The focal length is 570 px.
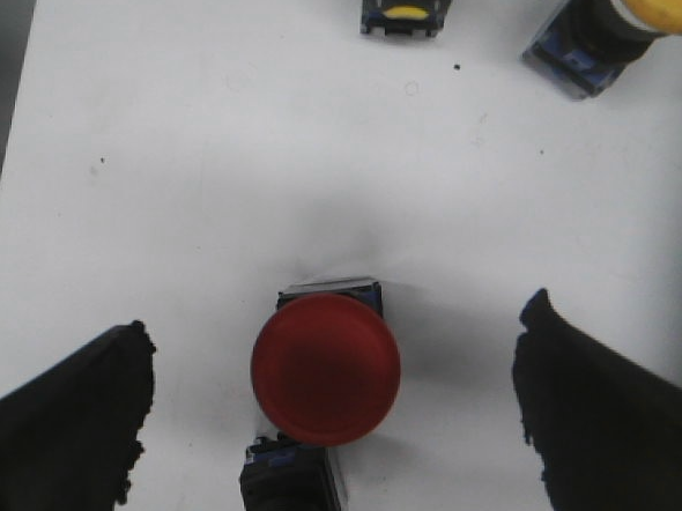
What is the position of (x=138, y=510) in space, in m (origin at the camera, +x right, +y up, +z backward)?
(-0.078, -0.098, -0.225)

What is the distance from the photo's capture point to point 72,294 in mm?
221

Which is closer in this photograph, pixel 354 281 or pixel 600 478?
pixel 600 478

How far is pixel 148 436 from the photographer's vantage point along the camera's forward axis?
0.733 ft

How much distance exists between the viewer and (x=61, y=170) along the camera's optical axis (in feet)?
0.72

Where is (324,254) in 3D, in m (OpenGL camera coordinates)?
(-0.006, 0.000, -0.219)

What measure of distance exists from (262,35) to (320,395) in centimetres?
14.2

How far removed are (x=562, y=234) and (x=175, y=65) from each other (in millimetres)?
162

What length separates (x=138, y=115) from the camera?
0.713 ft

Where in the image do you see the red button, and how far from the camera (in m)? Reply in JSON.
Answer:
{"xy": [326, 371], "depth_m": 0.145}

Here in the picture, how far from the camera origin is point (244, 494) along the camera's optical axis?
0.19 meters

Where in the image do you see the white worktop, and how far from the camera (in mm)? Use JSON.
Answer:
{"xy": [194, 150], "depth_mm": 218}

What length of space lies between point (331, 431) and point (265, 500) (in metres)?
0.06

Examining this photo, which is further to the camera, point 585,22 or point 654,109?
point 654,109

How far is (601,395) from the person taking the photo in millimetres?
91

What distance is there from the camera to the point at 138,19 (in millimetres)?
216

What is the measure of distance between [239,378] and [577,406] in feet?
0.49

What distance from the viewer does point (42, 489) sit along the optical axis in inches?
3.16

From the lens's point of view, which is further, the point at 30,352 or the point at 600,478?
the point at 30,352
